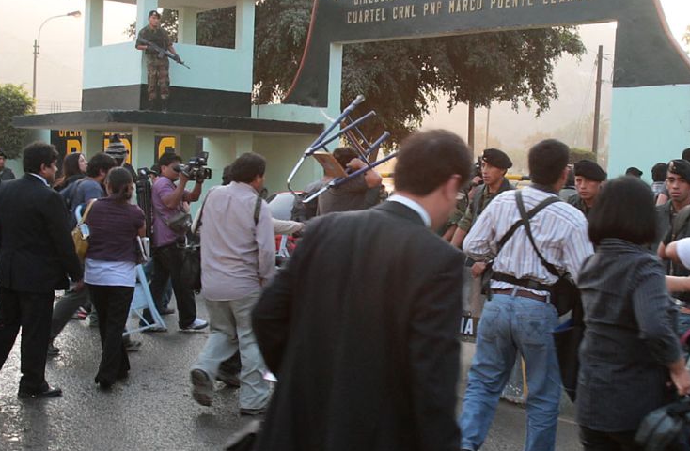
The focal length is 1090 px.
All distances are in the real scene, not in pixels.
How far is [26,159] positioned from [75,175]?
4328 millimetres

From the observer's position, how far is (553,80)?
37989 millimetres

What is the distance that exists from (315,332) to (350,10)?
20464 millimetres

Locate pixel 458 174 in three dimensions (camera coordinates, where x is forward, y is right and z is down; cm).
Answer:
(326, 34, -15)

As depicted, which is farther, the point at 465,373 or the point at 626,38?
the point at 626,38

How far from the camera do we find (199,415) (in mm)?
7610

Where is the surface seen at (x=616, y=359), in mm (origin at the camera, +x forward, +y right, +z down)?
(4041, 1021, 504)

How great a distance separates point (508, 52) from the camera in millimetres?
34579

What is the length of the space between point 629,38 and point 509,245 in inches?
502

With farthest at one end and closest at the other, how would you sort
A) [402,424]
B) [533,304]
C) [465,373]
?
[465,373]
[533,304]
[402,424]

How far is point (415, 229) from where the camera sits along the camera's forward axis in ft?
9.77

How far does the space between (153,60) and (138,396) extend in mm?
16277

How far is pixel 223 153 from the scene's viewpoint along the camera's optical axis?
84.2ft

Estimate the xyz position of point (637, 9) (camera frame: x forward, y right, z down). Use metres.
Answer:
(17.78, 4.76, -3.49)

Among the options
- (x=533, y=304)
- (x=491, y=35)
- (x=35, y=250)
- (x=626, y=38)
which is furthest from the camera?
(x=491, y=35)

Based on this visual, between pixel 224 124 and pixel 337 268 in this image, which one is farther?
pixel 224 124

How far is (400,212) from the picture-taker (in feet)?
10.2

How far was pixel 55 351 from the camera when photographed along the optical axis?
1013cm

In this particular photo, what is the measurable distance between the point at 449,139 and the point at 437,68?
30.9 meters

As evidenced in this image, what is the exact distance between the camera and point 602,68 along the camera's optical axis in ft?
179

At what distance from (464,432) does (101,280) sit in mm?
3757

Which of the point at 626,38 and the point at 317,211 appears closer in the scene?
the point at 317,211

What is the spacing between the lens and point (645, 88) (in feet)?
57.9
